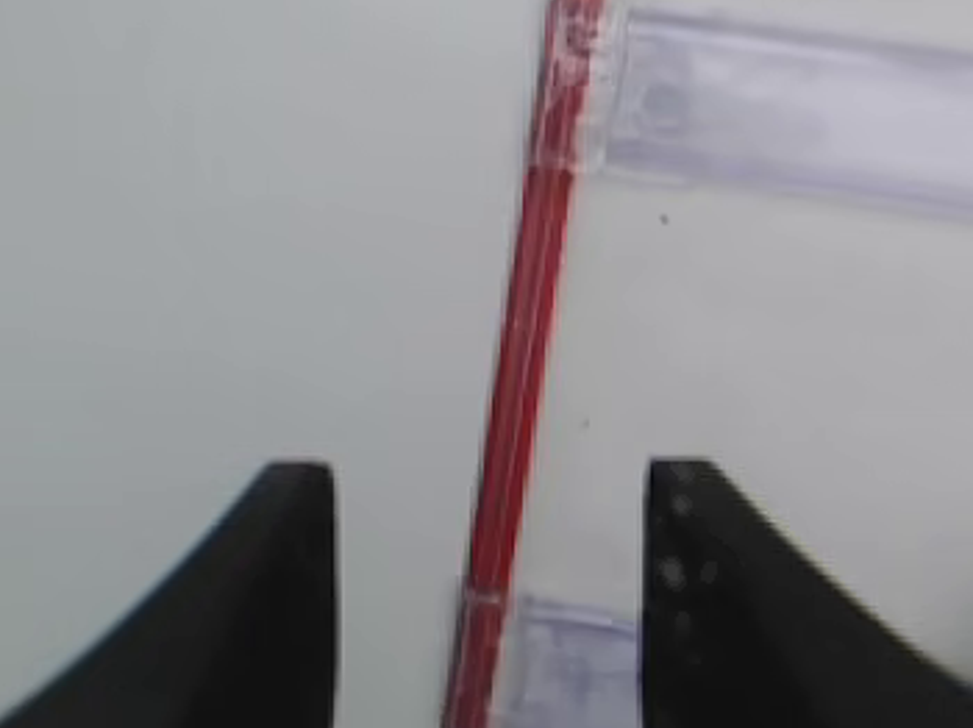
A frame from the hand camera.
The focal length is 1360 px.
Question for the scene: gripper goes 30 centimeters ahead in its facing direction — is the red strip @ (x=537, y=337) still beyond it? Format: JSON
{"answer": false}

Checking alignment with the red strip @ (x=537, y=337): does the arm go left or right? Format: JSON
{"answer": "right"}

